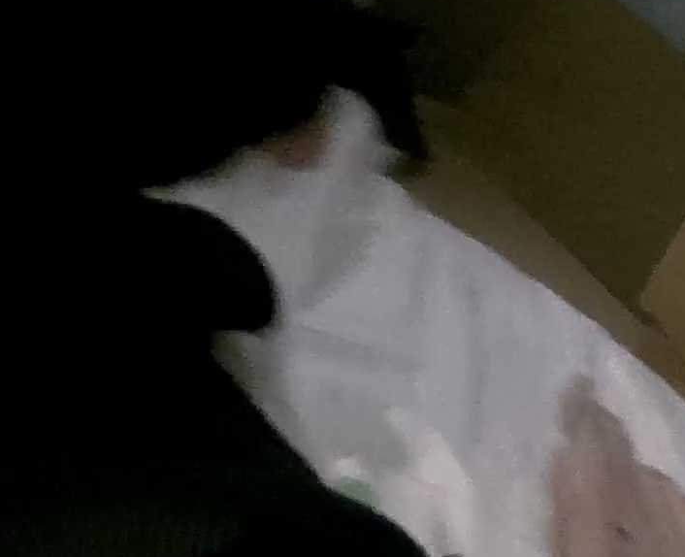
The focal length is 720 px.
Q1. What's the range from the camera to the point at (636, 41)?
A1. 23.2 inches

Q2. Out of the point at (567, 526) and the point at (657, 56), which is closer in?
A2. the point at (567, 526)

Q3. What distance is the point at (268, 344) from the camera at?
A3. 14.7 inches

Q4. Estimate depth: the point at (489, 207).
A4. 26.2 inches

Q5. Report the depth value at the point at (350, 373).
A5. 15.5 inches

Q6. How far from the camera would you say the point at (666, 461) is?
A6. 18.9 inches

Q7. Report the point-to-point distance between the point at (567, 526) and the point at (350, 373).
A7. 6.2 inches

